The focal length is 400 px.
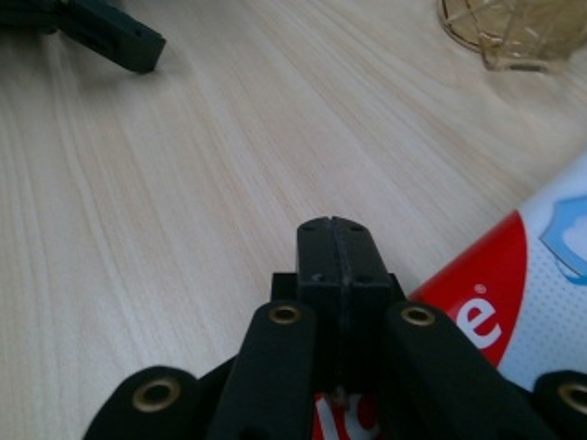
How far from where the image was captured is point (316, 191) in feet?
0.489

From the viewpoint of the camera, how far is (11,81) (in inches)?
8.47

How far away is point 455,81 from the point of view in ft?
0.541

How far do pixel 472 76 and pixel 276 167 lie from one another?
0.090m

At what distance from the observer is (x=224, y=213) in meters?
0.150

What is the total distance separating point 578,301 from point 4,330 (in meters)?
0.181

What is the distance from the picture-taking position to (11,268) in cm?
15.3

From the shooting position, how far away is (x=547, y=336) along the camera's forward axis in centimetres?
8.2

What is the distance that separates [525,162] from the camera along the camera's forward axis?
0.142 m

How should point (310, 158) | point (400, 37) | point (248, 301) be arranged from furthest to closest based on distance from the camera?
point (400, 37) → point (310, 158) → point (248, 301)

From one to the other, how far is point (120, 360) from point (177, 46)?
157 mm

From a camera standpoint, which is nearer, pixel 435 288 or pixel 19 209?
pixel 435 288

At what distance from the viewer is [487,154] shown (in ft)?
0.478

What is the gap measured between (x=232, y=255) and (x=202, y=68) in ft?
0.342

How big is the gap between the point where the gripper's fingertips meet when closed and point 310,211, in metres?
0.034

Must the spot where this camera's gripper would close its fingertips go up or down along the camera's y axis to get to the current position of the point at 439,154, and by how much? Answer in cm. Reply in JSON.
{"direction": "up", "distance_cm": 3.1}

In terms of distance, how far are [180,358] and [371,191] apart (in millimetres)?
86

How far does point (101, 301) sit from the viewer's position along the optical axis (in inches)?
5.51

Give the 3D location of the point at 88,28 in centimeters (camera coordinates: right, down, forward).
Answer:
(-8.9, -8.4, 17.2)

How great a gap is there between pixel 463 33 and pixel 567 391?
161mm

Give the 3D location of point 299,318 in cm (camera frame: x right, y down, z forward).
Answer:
(0.1, 1.7, 6.9)

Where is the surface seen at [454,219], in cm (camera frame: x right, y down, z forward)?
(5.4, 0.0, 13.5)

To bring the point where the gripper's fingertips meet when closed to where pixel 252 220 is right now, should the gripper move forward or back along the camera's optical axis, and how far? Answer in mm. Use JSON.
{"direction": "forward", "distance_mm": 34}

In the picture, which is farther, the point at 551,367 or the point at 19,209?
the point at 19,209

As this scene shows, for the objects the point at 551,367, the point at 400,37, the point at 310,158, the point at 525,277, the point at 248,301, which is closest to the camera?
the point at 551,367

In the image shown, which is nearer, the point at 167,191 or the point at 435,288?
the point at 435,288

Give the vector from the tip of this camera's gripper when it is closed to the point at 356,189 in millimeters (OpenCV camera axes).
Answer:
(16, -18, 34)
